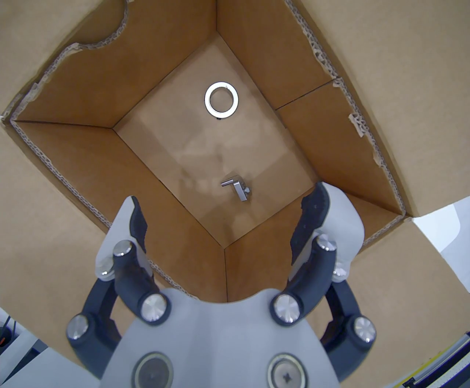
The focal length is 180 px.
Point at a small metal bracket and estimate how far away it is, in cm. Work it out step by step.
Position in the image: (242, 190)
Edge pixels: (228, 179), (248, 195)
Size in pixels = sqrt((248 - 228)^2 + (195 - 179)^2) = 26 px
Physical size ≈ 4.3 cm
Distance = focal length * physical size / size in pixels = 180 * 4.3 / 26 = 29.8 cm
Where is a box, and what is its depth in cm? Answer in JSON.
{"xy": [115, 119], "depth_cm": 25.5}
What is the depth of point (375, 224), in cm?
17.2
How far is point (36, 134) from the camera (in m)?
0.14
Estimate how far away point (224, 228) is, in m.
0.32
